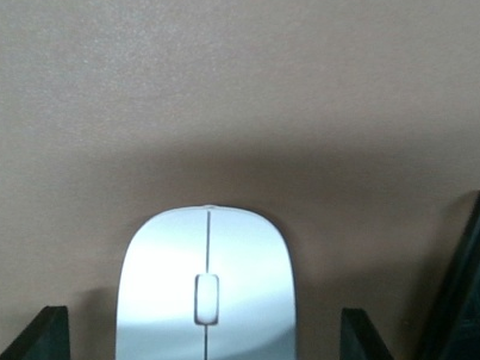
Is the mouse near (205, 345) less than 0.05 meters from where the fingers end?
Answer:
Yes.
